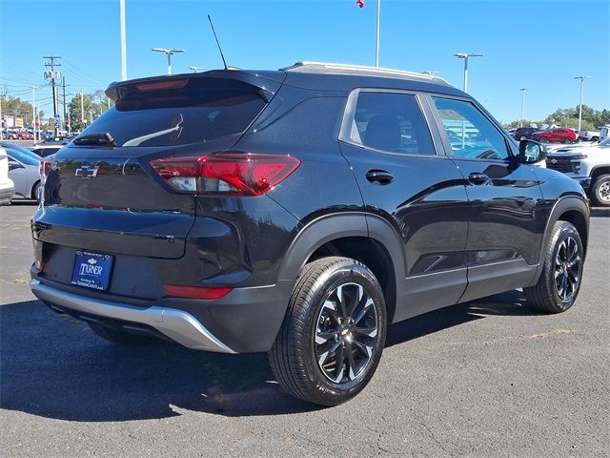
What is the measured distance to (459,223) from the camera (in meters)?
4.21

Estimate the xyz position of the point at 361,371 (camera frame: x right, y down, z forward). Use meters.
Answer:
(0.33, 0.84, 3.61)

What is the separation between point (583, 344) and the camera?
4680 mm

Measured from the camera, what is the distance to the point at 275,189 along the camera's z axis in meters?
3.13

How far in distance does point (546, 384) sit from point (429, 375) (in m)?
0.73

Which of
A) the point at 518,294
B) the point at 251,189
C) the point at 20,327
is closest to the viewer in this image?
the point at 251,189

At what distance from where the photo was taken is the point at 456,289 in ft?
14.0

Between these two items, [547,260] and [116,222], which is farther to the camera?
[547,260]

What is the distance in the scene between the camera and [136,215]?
320 cm

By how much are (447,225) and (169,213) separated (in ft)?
6.34

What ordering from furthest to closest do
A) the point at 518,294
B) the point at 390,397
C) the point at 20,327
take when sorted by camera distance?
the point at 518,294
the point at 20,327
the point at 390,397

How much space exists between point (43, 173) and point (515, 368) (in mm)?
3425

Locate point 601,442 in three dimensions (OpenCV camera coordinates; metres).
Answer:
(1.52, 1.09, 3.14)

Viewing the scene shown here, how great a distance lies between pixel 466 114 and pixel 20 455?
3741 millimetres

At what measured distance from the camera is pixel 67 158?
368 cm

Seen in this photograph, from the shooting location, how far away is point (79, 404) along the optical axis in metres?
3.54

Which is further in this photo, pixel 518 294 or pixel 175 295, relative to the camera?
pixel 518 294

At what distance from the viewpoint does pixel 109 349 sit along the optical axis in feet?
14.7

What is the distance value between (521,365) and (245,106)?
2568 millimetres

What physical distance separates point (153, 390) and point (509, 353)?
8.25 feet

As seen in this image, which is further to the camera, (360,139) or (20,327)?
(20,327)

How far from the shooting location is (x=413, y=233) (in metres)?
3.85

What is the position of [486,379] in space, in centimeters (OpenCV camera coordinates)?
(117, 97, 394)
